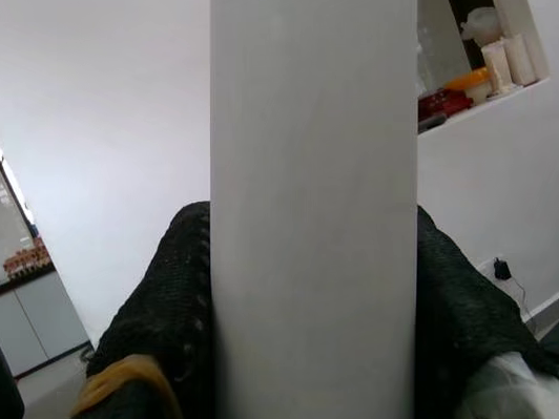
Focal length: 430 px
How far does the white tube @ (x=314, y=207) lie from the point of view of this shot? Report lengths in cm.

roughly 5.7 cm

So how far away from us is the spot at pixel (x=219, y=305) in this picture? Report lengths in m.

roughly 0.064 m

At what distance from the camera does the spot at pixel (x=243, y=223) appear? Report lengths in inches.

roughly 2.4 in

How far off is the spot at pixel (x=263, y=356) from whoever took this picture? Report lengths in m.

roughly 0.060 m

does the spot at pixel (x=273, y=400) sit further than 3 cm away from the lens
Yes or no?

yes

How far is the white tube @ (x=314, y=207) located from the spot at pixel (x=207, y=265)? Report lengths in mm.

roughly 23 mm

